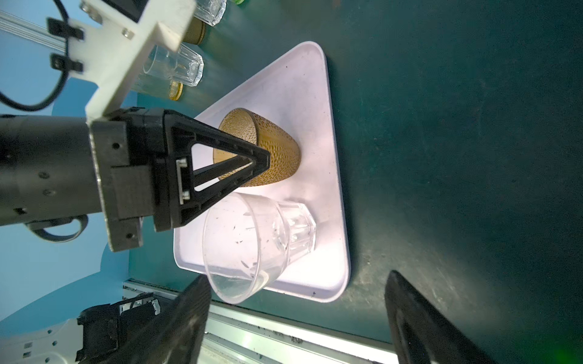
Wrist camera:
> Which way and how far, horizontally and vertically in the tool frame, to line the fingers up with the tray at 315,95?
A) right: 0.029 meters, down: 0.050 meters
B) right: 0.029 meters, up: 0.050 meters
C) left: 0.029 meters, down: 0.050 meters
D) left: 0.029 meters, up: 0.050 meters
B
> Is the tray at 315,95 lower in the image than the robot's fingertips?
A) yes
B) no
B
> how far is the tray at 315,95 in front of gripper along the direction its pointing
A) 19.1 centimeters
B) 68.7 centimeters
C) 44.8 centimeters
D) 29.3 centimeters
A
